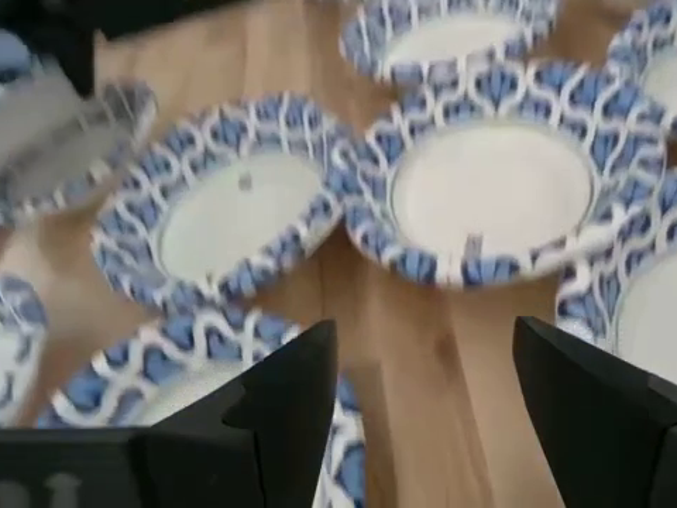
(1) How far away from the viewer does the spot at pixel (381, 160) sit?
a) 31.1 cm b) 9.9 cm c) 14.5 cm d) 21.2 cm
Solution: a) 31.1 cm
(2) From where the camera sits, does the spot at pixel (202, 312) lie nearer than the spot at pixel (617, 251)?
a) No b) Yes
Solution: a) No
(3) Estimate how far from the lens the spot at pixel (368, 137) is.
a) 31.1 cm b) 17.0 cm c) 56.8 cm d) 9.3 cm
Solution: a) 31.1 cm
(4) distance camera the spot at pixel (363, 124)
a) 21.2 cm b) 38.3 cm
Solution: b) 38.3 cm
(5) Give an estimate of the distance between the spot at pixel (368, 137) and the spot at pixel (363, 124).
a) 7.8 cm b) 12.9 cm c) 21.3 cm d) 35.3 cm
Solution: a) 7.8 cm
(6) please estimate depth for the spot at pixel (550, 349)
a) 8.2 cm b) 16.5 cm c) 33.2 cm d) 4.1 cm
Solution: a) 8.2 cm
